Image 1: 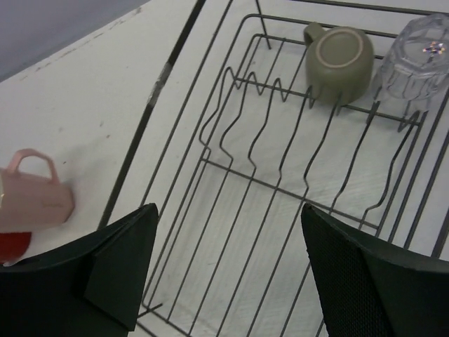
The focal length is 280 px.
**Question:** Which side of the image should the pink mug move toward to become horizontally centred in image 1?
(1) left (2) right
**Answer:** 2

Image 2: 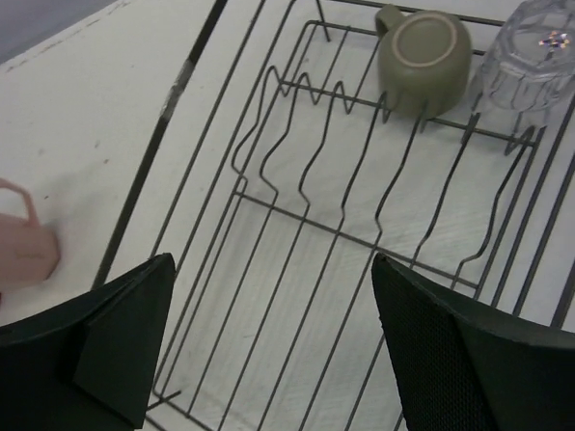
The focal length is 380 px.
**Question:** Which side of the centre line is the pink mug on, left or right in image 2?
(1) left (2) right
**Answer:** 1

